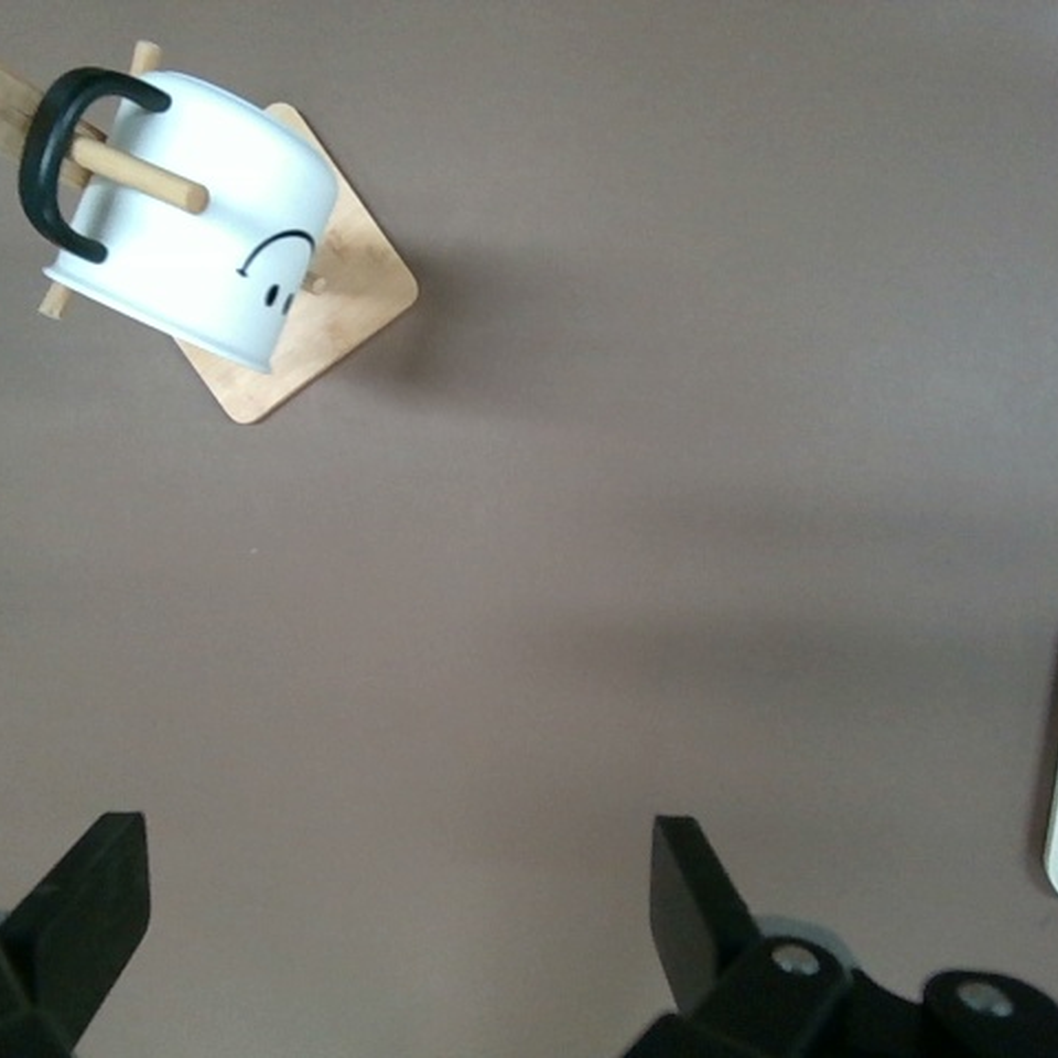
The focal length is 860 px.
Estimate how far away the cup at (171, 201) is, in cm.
30.1
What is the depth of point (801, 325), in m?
0.569
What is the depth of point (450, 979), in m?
0.651
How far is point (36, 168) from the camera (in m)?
0.274
